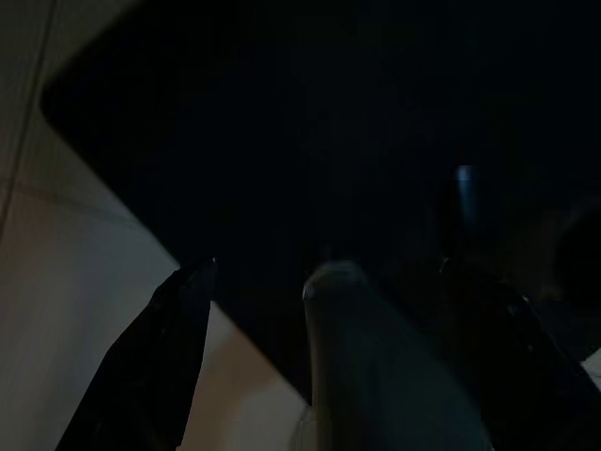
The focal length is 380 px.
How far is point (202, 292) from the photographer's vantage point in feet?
0.323

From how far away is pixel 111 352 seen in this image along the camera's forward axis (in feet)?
0.238
